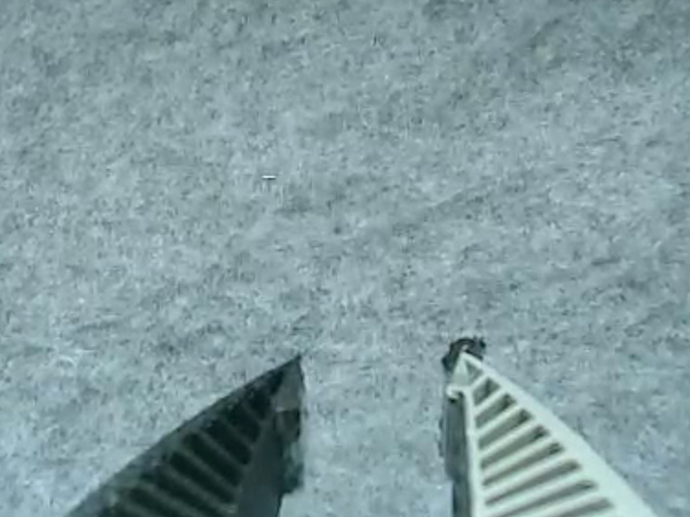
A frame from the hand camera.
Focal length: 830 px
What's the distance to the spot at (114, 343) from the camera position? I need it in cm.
20.2 centimetres or so.

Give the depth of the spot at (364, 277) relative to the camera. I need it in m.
The camera is 0.198 metres from the spot at (364, 277).

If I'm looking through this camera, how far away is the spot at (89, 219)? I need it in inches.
Roughly 8.5 inches from the viewpoint.

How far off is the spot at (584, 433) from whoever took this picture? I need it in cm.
Approximately 17.9 centimetres.

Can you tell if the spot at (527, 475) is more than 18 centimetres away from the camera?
No.

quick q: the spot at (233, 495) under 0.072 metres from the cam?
No.

